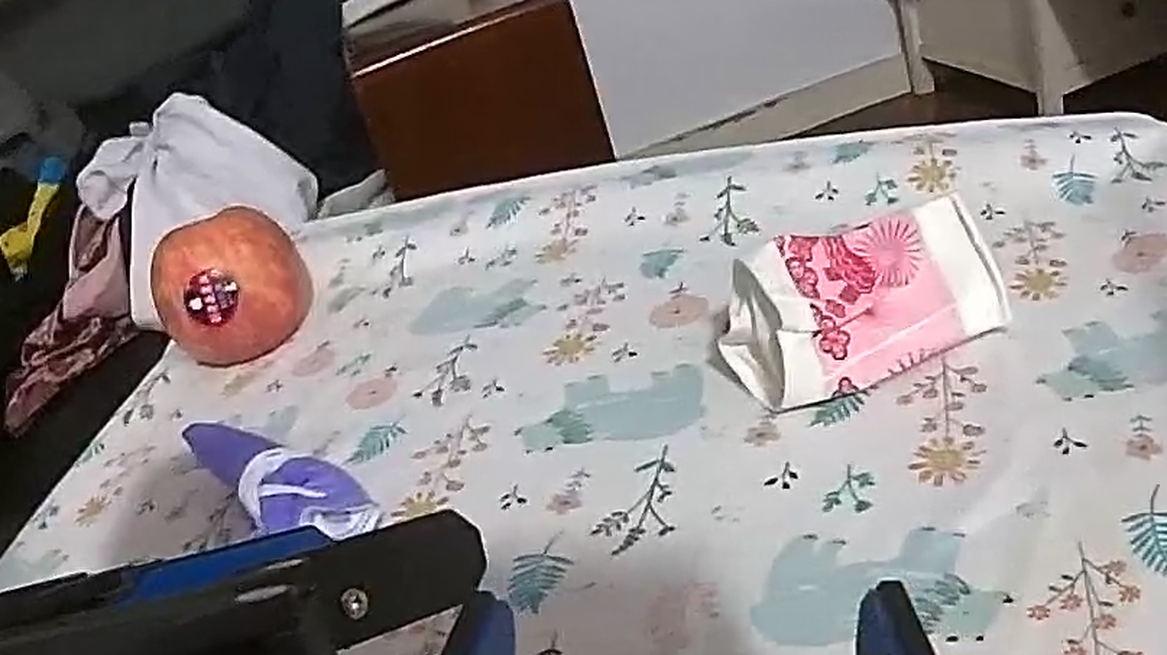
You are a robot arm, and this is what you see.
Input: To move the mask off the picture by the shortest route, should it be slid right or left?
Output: left
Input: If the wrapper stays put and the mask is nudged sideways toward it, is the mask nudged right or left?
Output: right
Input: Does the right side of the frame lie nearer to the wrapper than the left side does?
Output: yes
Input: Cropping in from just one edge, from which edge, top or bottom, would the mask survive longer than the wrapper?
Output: top
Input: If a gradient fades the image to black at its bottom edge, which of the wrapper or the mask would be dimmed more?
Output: the mask
